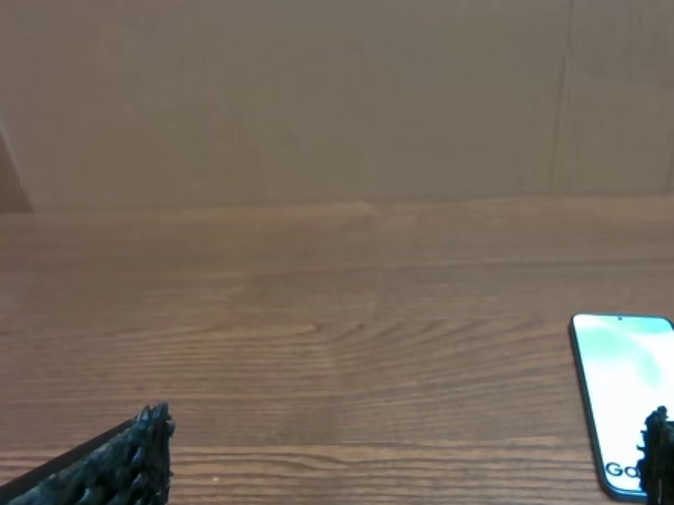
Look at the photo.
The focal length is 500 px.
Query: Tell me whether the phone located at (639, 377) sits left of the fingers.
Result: No
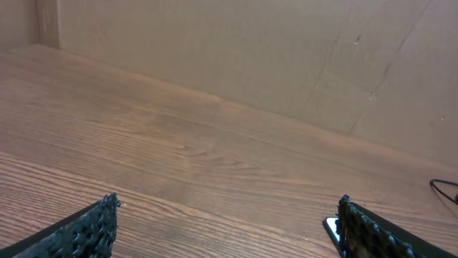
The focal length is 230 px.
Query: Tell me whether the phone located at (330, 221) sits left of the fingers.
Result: No
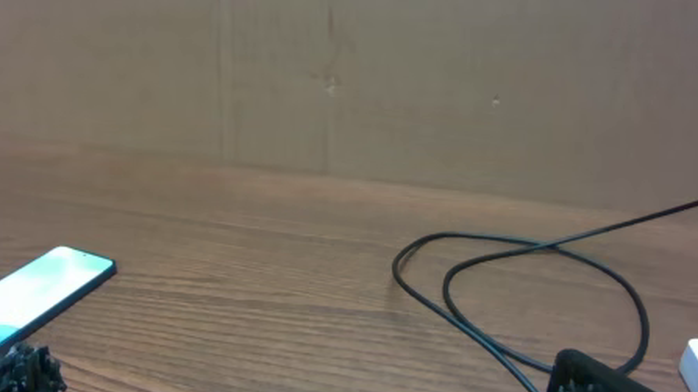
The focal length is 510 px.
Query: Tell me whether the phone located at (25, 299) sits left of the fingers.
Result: Yes
